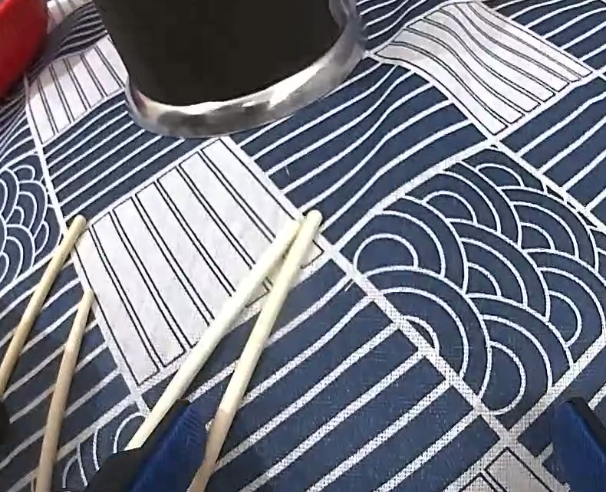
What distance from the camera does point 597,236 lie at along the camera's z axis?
13.1 cm

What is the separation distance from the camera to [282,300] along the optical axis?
140 mm

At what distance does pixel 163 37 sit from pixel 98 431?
0.135m

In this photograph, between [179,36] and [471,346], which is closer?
[471,346]

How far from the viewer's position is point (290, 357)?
131 mm

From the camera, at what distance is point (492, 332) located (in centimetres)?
12.2

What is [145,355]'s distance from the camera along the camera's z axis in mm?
140

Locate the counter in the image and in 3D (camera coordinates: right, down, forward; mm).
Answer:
(605, 244), at (96, -2, 129)

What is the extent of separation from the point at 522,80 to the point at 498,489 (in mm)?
158

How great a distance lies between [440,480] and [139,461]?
72 millimetres

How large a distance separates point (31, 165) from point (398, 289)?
0.188 metres

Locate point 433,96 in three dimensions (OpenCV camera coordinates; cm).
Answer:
(5.0, -6.0, 17.5)

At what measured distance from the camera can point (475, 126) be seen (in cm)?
16.4

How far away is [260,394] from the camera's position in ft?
0.415

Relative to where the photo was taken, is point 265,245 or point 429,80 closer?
point 265,245

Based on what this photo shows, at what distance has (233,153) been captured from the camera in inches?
7.03

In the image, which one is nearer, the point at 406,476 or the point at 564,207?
the point at 406,476

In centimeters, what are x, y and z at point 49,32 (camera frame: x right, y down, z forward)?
(-19.6, -16.1, 29.4)
